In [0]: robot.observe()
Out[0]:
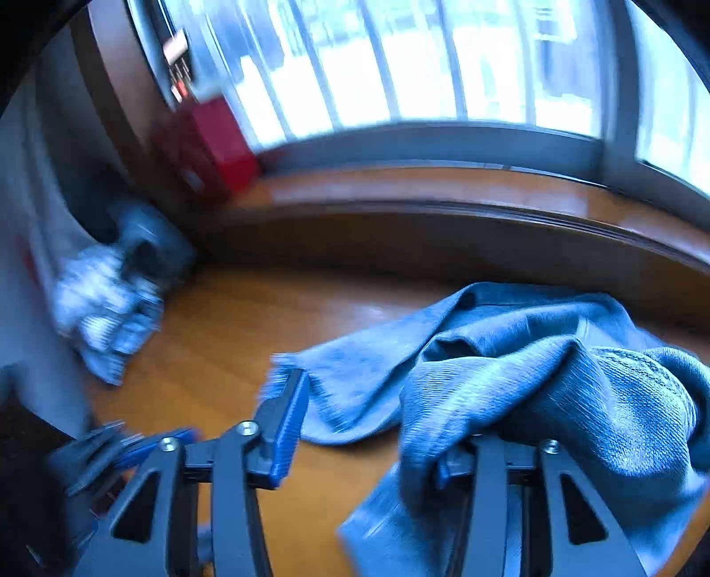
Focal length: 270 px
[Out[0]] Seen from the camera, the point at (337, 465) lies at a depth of 20.5 cm.
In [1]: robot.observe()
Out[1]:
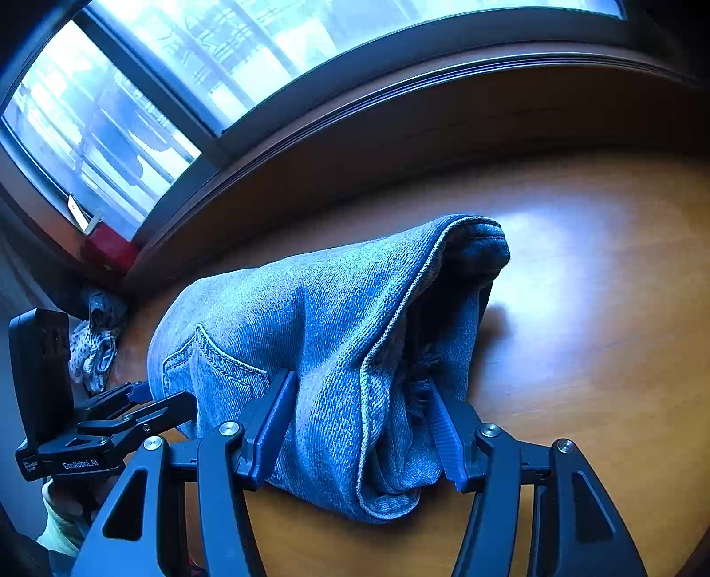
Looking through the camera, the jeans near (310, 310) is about 10.2 cm away.
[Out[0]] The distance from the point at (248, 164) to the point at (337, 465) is 52.4 cm.
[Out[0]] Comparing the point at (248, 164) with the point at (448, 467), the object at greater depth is the point at (248, 164).
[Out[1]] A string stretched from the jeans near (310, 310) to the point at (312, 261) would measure 2.3 cm.
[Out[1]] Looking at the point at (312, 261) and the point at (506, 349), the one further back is the point at (506, 349).
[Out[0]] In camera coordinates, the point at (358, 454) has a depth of 20.8 cm.
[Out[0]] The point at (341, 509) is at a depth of 17.7 cm.
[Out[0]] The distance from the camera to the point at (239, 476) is 5.4 cm.
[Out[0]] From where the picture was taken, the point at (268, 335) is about 32.9 cm away.
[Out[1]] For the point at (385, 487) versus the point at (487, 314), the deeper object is the point at (487, 314).
